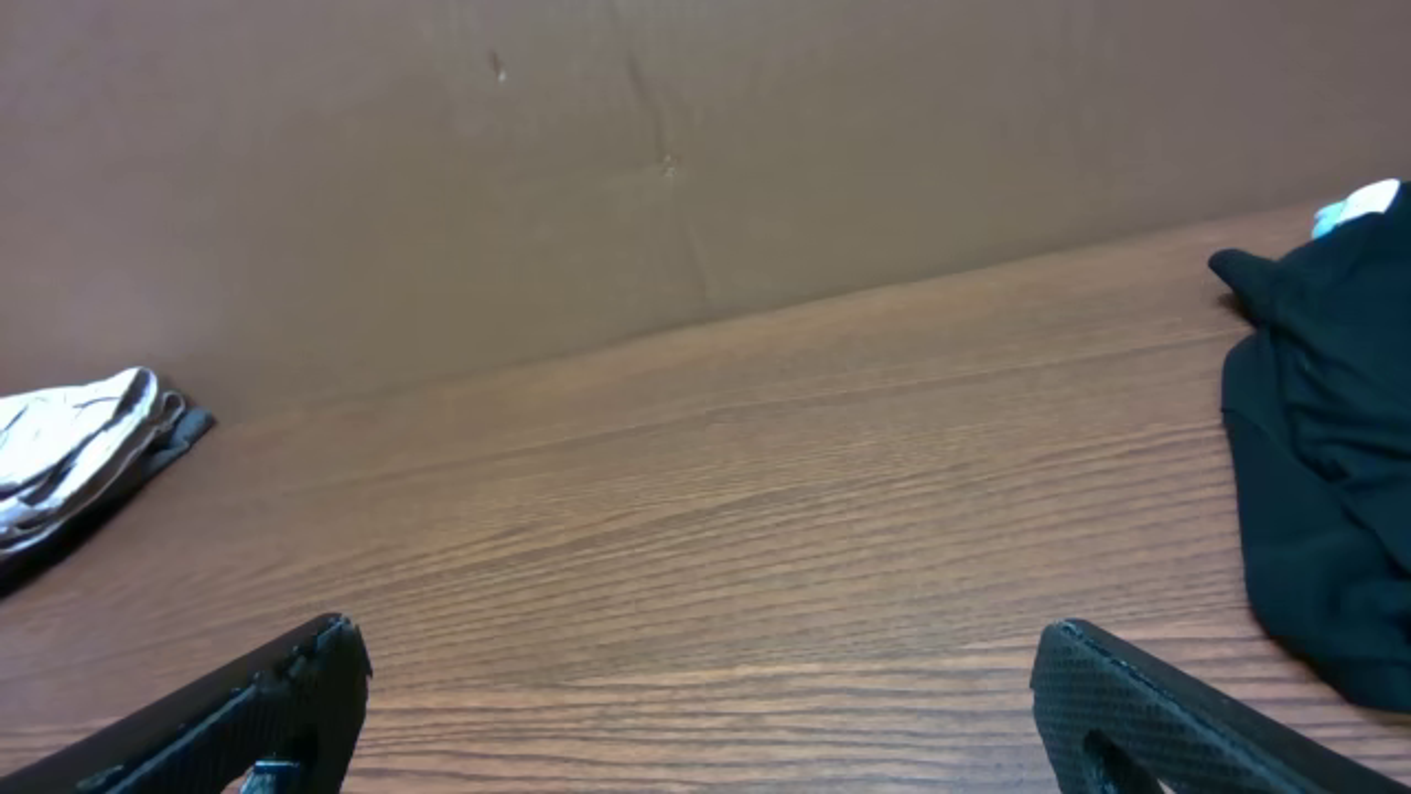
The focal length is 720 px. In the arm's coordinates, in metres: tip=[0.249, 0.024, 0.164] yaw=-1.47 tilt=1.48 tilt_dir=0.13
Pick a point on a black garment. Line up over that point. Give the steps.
Black garment: pixel (1319, 367)
Spot straight below the gripper: below the image
Error right in the image ~ 0.274 m
Error up in the image ~ 0.250 m
Image right, in the arm's axes = (cos(yaw), sin(yaw)) = (cos(-1.47), sin(-1.47)) = (0.101, -0.995)
Image up, in the arm's axes = (-sin(yaw), cos(yaw)) = (0.995, 0.101)
Move = error right * image right + error up * image up = 0.274 * (0.101, -0.995) + 0.250 * (0.995, 0.101) = (0.276, -0.247) m
New position = tip + move = (0.249, 0.024) + (0.276, -0.247) = (0.525, -0.223) m
Distance to move = sqrt(0.276**2 + (-0.247)**2) = 0.370 m
Lined up already (within 0.02 m)? 0.370 >= 0.02, so no
